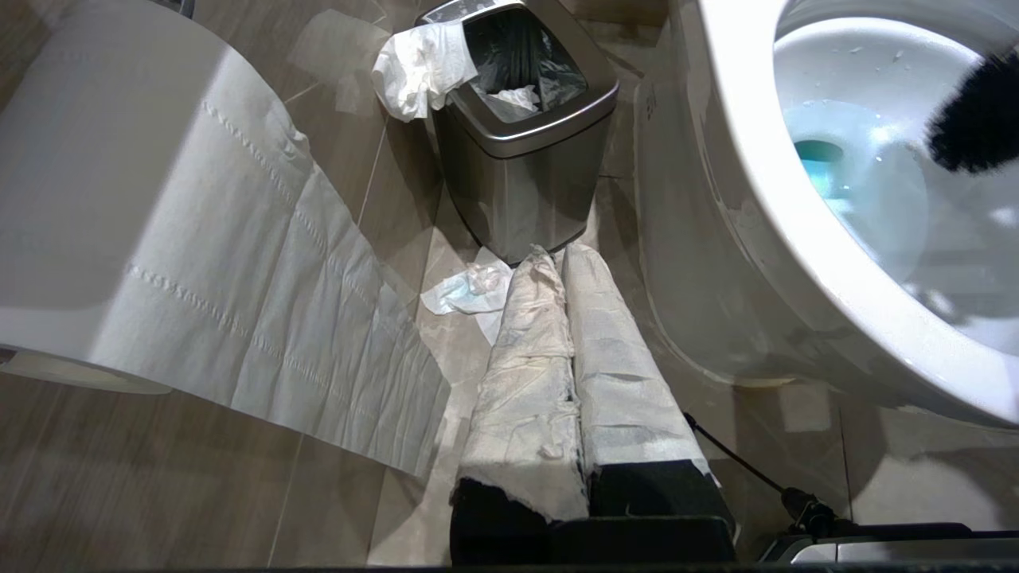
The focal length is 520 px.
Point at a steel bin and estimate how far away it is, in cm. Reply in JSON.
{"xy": [525, 159], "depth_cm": 56.9}
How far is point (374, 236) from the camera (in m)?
0.58
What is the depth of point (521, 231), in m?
0.73
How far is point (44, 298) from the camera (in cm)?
11.9
